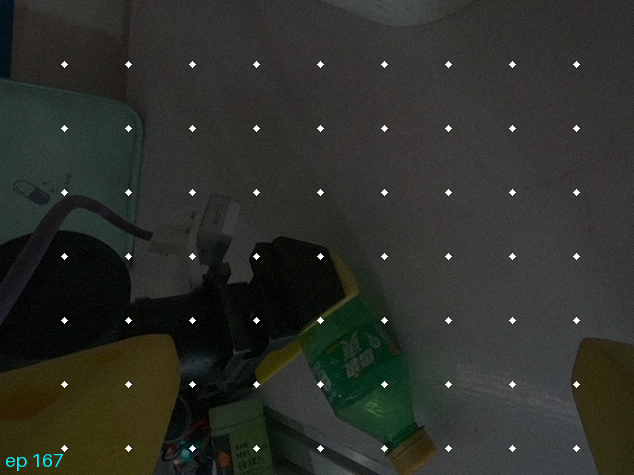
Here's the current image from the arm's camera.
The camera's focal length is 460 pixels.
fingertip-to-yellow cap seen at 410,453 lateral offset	right by 1 inch
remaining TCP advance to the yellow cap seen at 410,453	5 inches
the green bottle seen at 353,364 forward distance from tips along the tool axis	6 inches
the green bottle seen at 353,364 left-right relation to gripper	left
